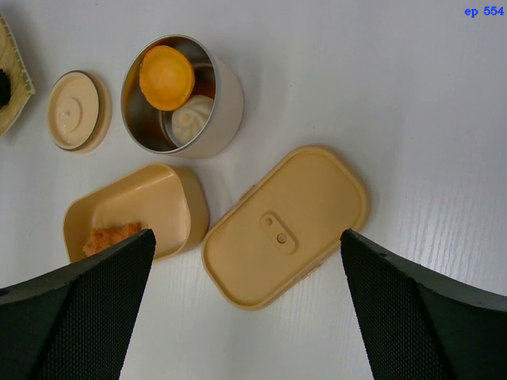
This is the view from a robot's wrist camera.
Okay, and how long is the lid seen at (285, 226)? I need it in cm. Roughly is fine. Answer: approx. 19 cm
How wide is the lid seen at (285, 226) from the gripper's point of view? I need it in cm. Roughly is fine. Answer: approx. 10 cm
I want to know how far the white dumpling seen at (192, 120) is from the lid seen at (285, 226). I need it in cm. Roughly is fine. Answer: approx. 14 cm
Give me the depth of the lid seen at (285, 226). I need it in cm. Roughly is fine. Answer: approx. 31 cm
